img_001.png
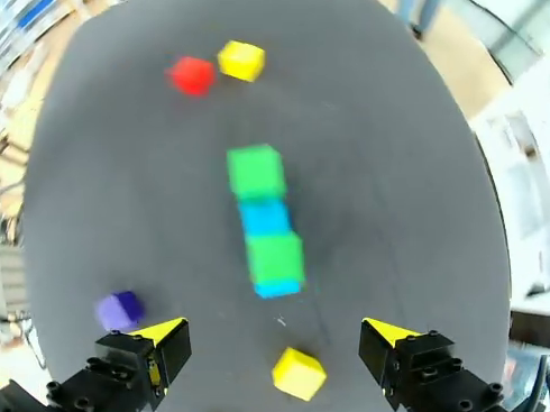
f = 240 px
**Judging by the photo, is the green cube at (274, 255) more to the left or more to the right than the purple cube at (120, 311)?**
right

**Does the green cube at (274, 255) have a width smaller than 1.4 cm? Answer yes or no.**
No.

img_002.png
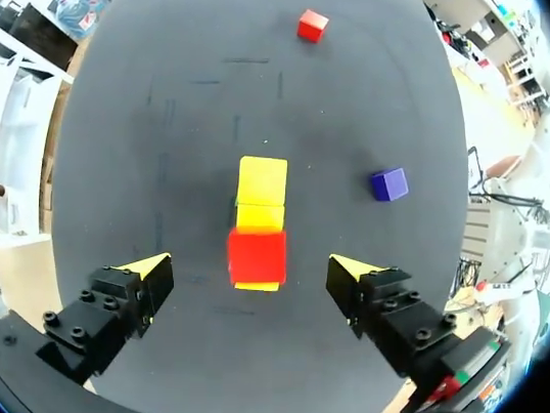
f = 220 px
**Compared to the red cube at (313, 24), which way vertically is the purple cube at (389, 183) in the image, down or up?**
down

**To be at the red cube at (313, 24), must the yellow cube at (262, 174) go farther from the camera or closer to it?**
farther

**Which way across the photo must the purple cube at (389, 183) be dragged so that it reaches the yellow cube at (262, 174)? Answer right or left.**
left

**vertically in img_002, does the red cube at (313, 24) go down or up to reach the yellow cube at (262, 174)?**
down

